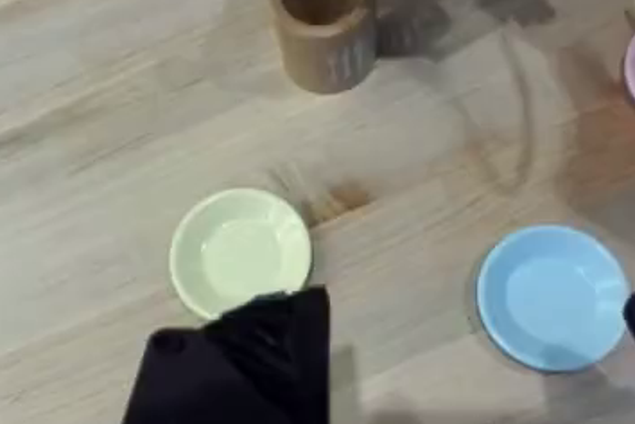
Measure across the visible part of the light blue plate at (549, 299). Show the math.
Real size ≈ 8.0 cm
Edge pixels: (541, 371), (560, 225)
Size in pixels = √((560 − 541)² + (371 − 225)²) = 147 px
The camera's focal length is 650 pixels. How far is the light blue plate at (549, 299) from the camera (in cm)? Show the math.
Depth = focal length × real size ÷ size in pixels = 650 × 8.0 ÷ 147 = 35.4 cm
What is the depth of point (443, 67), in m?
0.400
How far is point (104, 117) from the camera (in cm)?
40.6
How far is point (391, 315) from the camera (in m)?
0.360
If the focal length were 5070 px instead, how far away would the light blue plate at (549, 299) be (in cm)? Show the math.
Depth = focal length × real size ÷ size in pixels = 5070 × 8.0 ÷ 147 = 275.9 cm
